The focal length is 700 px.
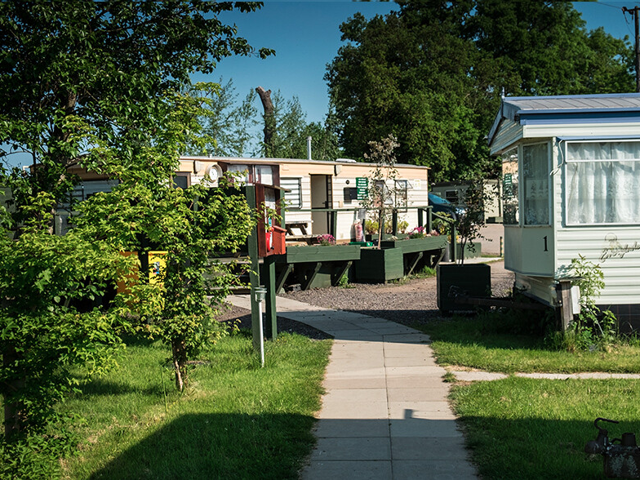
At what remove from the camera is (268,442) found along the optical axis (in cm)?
561

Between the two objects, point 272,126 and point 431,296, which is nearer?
point 431,296

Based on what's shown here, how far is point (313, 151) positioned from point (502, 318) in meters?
26.3

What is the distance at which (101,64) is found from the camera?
8.43 metres

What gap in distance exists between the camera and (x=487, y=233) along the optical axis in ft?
105

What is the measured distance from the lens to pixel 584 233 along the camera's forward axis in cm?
893

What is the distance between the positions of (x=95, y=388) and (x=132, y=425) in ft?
5.85

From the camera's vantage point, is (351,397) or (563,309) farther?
(563,309)

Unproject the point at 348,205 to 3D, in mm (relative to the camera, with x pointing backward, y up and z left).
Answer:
(-20673, 1023, -832)

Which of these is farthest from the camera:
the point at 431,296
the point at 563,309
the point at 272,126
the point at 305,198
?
the point at 272,126

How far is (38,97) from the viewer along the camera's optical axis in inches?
338

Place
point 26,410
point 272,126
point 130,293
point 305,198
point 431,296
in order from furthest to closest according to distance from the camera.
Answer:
1. point 272,126
2. point 305,198
3. point 431,296
4. point 130,293
5. point 26,410

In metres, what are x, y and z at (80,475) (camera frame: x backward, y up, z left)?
(-5.34, -1.78, 1.81)

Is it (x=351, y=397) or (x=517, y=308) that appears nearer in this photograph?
(x=351, y=397)

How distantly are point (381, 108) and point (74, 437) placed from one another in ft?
108

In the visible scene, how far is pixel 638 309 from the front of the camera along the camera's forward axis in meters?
8.91

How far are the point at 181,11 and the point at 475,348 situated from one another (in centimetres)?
599

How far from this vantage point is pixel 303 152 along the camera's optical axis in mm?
35565

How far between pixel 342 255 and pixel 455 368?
804 centimetres

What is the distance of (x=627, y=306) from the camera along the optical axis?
8925 millimetres

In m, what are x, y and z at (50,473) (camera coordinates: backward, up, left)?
(-4.98, -1.64, 1.89)

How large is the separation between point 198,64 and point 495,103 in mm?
36001

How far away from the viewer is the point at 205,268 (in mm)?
6910
